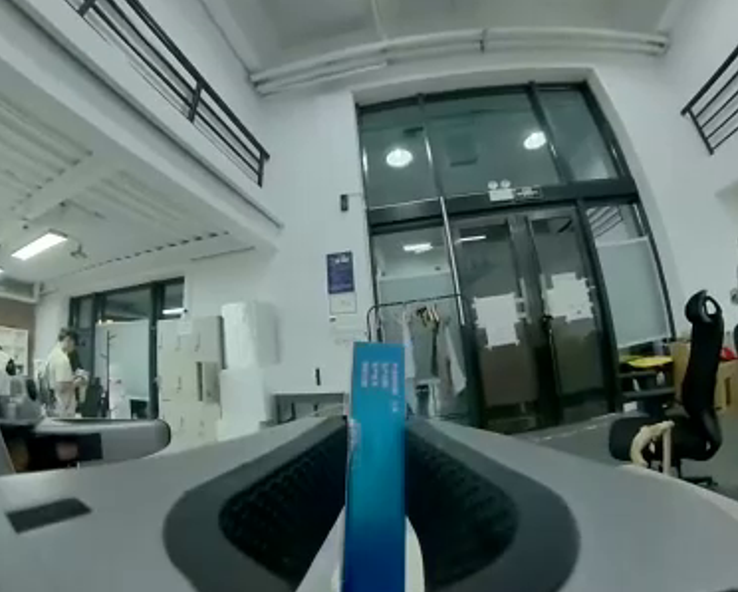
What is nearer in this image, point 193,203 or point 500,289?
point 193,203

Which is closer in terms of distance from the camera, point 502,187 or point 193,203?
point 193,203

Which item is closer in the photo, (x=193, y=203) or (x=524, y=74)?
(x=193, y=203)

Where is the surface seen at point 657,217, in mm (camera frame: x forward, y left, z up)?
(2463, -3180, 820)

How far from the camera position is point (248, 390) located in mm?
2540

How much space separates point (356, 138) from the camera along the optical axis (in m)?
3.235

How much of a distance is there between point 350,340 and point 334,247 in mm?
962

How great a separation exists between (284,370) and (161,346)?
4.496ft

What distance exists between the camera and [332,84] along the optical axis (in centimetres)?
341.9

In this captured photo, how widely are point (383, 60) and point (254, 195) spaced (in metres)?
2.311

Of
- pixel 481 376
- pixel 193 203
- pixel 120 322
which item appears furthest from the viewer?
pixel 120 322

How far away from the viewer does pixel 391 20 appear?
10.463 ft

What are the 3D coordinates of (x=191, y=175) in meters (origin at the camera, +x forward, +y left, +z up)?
(1.900, 1.284, 0.846)

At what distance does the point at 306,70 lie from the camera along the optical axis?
10.398ft

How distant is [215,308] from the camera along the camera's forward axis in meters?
3.227

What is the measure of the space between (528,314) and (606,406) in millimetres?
1298

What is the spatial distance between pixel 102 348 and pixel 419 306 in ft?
12.020

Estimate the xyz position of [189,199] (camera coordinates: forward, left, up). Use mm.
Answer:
(2025, 1360, 709)

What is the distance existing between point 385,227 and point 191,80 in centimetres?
241.7

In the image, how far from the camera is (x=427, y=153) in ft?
11.015

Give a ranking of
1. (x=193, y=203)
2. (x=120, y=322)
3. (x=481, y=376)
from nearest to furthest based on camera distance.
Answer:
(x=193, y=203)
(x=481, y=376)
(x=120, y=322)

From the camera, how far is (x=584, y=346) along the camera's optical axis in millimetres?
2680

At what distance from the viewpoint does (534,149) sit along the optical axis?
312.7cm
